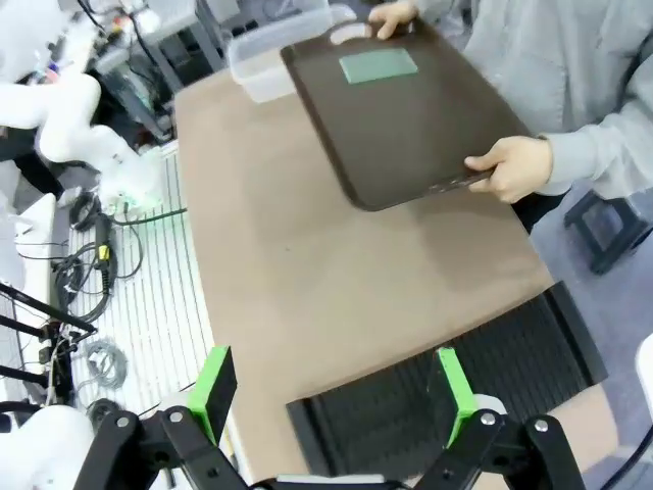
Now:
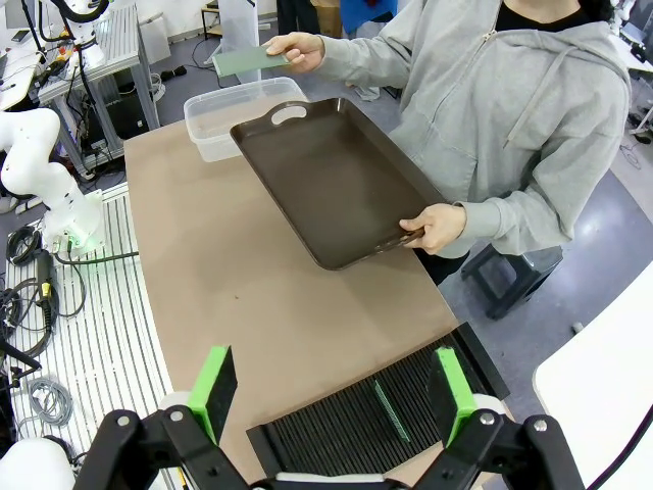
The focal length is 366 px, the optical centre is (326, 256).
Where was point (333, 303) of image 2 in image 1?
[399, 254]
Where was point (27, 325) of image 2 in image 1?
[87, 289]
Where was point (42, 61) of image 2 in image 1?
[101, 35]
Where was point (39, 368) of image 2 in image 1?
[95, 331]
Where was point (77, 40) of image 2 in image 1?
[128, 9]
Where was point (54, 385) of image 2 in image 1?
[110, 348]
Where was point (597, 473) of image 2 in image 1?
out of view
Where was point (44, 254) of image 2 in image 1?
[101, 217]
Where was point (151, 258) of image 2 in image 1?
[199, 211]
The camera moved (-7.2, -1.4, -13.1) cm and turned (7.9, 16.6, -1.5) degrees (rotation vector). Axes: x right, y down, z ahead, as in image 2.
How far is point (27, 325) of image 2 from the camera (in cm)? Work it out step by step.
Match in image 1: (87, 289)
Lens distortion: too large to triangulate
Depth: about 78.6 cm
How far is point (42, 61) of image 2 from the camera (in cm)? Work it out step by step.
Match in image 1: (101, 35)
Lens distortion: too large to triangulate
Depth: about 147.6 cm
